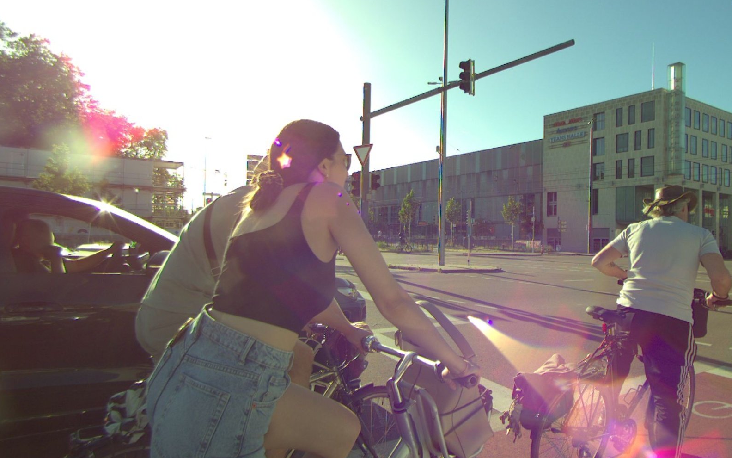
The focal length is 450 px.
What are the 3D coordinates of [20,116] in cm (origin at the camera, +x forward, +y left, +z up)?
(4659, 3454, 1080)

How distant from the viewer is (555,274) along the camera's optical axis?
1579cm

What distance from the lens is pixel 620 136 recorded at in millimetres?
62265

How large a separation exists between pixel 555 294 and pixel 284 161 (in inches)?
406

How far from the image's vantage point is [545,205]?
7167 centimetres

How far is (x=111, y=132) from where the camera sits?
2437 inches

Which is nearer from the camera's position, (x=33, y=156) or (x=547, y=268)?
(x=547, y=268)

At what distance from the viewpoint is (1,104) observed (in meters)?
48.9

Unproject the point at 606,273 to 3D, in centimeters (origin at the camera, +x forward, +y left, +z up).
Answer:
(302, -162, -28)

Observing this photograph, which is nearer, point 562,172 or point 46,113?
point 46,113

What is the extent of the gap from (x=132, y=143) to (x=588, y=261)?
6774 cm

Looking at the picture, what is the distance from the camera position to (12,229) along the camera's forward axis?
343cm

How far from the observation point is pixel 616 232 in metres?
2.83

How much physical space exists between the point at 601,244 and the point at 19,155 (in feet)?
163

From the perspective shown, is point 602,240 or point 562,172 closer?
point 602,240

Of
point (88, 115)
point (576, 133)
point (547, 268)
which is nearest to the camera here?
point (547, 268)

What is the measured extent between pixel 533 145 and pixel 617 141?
13665mm

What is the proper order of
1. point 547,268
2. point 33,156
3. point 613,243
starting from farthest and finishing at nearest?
point 33,156, point 547,268, point 613,243

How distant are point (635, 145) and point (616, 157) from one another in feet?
8.99

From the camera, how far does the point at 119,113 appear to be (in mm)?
64395

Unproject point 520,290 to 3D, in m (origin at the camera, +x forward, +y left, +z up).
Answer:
(10.89, -3.74, -1.43)

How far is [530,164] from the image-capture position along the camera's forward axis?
74.3 metres

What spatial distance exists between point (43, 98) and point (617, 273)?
57.3 metres
